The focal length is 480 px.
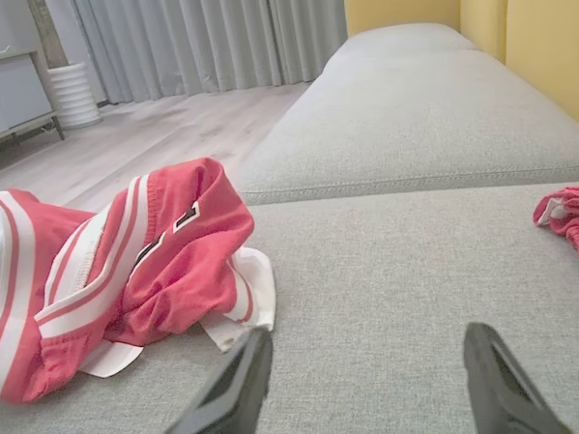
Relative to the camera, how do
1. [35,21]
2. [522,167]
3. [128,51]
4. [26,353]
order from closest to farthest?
[26,353], [522,167], [35,21], [128,51]

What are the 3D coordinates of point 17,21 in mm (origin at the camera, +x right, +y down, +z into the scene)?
(-1593, -1136, 3273)

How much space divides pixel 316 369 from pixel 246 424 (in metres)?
0.170

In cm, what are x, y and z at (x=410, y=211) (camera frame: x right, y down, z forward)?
(10.7, -0.6, 42.1)

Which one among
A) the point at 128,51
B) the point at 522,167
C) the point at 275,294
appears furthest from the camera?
the point at 128,51

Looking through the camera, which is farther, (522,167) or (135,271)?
(522,167)

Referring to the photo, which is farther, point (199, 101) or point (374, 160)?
point (199, 101)

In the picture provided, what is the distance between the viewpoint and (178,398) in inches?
9.75

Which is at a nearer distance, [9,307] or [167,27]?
[9,307]

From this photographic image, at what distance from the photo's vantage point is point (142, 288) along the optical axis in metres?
0.295

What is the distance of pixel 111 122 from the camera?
350.2 centimetres

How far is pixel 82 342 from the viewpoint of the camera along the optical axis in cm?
27.8

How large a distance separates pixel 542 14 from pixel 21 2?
126.97 inches

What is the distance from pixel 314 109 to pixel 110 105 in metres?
3.586

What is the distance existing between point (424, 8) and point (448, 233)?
2.615 meters

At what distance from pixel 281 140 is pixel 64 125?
9.733 feet

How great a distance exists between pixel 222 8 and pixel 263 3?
0.988 ft

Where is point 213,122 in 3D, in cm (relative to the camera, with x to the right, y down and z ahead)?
(-42.3, -52.7, 295.3)

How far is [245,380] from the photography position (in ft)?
0.289

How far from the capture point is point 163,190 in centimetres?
32.3

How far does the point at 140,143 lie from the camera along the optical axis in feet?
9.012

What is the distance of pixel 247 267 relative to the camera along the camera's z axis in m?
0.333

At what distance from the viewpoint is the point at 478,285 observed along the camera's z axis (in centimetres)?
28.6
